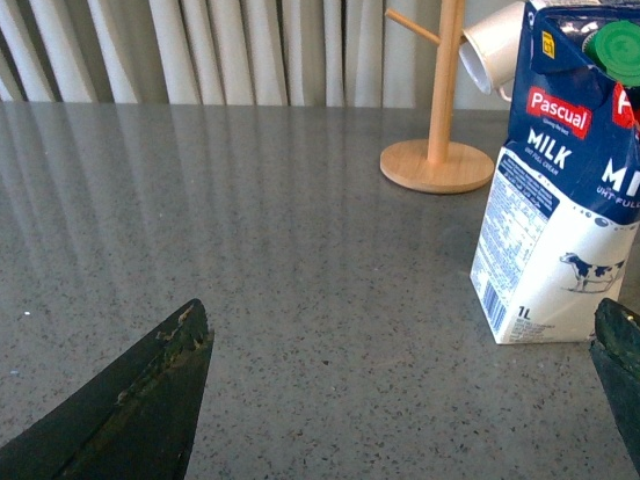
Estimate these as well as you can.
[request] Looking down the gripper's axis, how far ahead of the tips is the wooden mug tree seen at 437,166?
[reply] ~15.4 in
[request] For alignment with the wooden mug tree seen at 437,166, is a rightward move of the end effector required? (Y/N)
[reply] Y
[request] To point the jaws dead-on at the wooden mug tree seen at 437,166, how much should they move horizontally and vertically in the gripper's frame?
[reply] right by 3.4 in and down by 5.8 in
